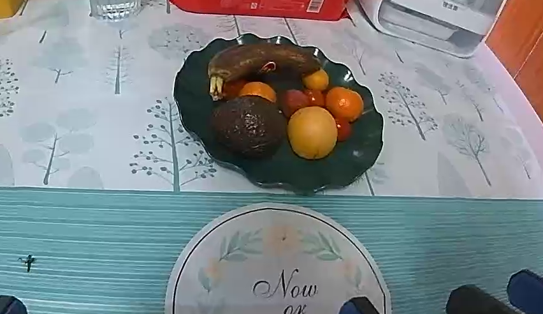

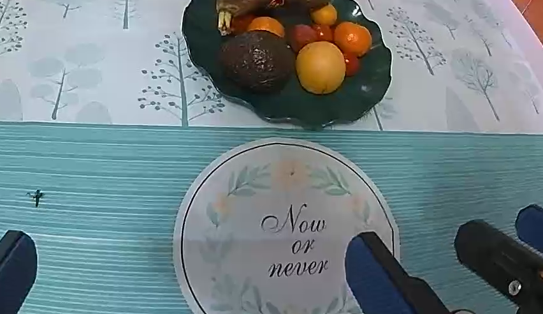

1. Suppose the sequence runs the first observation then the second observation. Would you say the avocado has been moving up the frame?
yes
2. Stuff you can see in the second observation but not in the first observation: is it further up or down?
down
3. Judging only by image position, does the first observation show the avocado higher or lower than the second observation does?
lower
